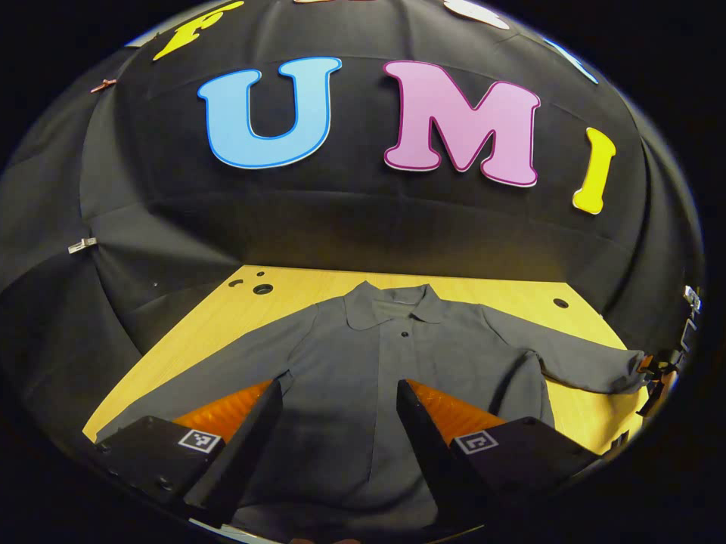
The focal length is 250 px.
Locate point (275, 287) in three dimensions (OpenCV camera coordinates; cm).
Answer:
(-22.0, 4.4, 58.3)

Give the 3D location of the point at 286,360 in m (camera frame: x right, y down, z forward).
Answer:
(-0.121, 0.163, 0.356)

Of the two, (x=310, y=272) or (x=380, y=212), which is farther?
(x=310, y=272)

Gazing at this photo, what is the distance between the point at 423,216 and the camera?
0.53 meters

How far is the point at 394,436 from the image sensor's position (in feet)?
0.77

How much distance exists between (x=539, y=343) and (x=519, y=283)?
0.981ft

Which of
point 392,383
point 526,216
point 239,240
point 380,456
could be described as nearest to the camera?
point 380,456

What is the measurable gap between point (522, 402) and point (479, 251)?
0.44 metres

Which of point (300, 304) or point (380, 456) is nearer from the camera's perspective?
point (380, 456)

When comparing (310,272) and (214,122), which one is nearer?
(214,122)

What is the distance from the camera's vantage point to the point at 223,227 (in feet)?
1.89

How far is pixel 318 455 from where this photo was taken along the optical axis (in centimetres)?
20.1

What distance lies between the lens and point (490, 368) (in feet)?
1.06

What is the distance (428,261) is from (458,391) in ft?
1.28

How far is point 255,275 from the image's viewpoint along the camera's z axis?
0.64m

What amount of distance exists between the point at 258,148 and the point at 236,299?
1.321 feet

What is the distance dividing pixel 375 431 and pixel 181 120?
0.81 meters

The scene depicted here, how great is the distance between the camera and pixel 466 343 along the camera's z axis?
1.307ft

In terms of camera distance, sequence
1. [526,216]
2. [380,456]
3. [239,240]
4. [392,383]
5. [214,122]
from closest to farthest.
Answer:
[380,456], [392,383], [214,122], [526,216], [239,240]

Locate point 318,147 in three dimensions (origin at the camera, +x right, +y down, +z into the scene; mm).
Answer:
(-86, -289, 429)

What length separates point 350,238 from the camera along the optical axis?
1.914 feet

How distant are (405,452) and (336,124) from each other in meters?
0.62

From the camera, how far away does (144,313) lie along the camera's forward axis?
53.4 centimetres
